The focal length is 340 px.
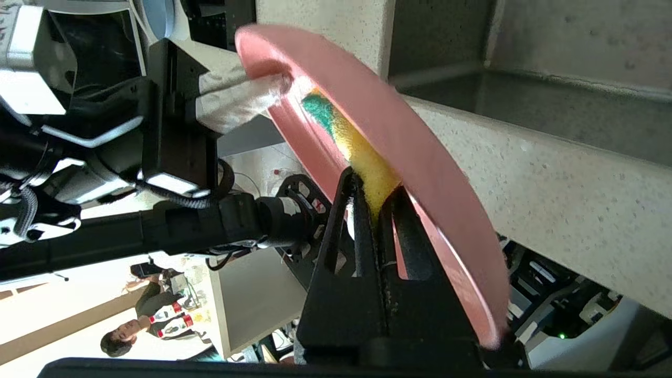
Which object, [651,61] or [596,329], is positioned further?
[596,329]

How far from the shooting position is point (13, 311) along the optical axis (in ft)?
9.250

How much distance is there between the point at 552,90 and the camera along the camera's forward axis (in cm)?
43.8

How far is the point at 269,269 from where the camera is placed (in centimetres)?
195.2

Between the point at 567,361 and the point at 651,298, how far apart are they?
85.0 centimetres

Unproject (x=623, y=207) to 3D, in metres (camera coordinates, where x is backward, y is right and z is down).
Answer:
(-0.244, 0.208, 0.013)

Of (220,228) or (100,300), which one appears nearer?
(220,228)

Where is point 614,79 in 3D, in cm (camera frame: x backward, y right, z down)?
(-39.6, 32.8, -13.0)

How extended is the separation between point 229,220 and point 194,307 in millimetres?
1378

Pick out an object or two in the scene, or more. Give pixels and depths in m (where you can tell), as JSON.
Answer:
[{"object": "plate", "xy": [419, 152]}, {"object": "sponge", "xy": [362, 158], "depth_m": 0.124}]

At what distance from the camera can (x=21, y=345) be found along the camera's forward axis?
269.0 centimetres

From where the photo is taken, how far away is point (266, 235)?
0.523 metres

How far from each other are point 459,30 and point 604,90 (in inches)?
7.48

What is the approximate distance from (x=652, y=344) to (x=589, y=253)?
82.6cm

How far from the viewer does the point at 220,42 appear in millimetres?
658

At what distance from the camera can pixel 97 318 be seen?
9.812 ft

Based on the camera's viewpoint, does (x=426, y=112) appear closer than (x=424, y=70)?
Yes

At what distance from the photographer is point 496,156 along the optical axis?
1.005 ft
